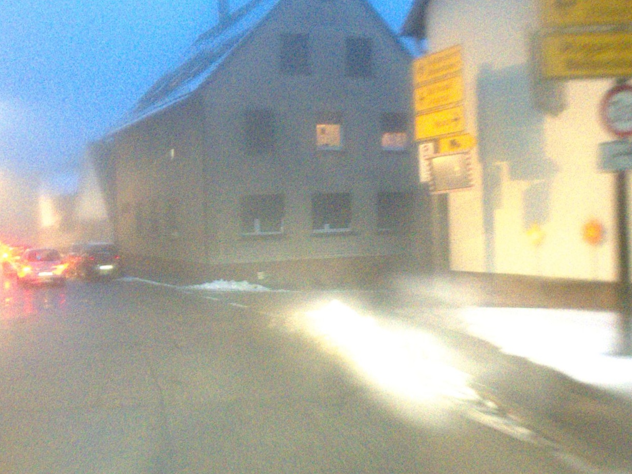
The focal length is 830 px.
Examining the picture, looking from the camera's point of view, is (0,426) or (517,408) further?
(517,408)

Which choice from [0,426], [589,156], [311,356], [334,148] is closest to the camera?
[0,426]

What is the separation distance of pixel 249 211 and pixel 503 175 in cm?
1571

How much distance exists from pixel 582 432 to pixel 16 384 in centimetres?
608

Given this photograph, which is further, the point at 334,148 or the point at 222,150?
the point at 334,148

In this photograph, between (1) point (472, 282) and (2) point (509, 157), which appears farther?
(1) point (472, 282)

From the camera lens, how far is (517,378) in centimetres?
884

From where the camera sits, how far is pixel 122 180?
42.3 meters

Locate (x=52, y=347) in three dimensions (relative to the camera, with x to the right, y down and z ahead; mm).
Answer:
(-4072, 1626, 12762)

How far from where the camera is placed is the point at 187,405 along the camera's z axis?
8.10 m

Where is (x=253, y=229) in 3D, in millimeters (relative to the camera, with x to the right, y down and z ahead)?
(-2320, -265, 31011)

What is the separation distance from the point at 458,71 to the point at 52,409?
10.1 m

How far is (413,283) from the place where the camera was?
33.4 m

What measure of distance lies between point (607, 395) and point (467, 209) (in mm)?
9376

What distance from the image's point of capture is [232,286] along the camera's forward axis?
28521 millimetres

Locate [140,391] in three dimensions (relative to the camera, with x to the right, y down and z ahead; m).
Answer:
(-1.89, 1.59, 8.92)

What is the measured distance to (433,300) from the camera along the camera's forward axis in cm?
1808

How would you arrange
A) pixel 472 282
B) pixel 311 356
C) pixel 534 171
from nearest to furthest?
1. pixel 311 356
2. pixel 534 171
3. pixel 472 282

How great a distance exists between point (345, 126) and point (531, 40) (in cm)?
2136

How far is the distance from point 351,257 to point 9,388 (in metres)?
23.6

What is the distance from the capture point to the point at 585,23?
8.91m

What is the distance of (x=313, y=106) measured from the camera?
31404 millimetres

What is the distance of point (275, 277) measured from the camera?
30.9 meters
